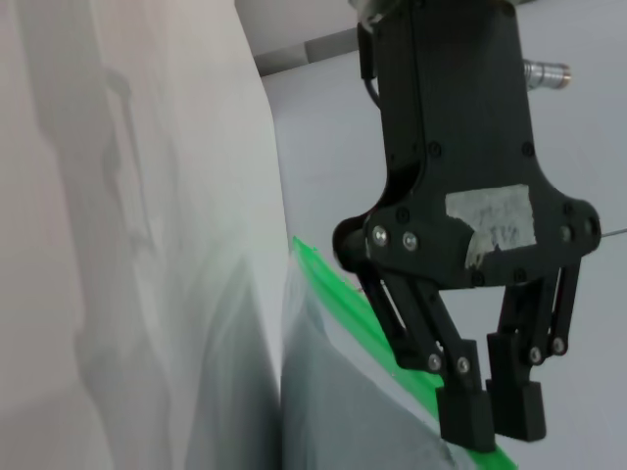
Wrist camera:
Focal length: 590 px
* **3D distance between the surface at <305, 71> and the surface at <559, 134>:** 35 centimetres
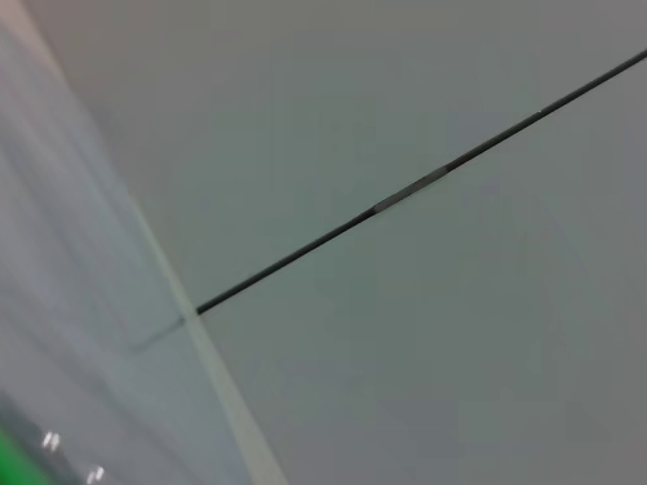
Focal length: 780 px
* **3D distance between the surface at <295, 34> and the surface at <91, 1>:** 12 centimetres
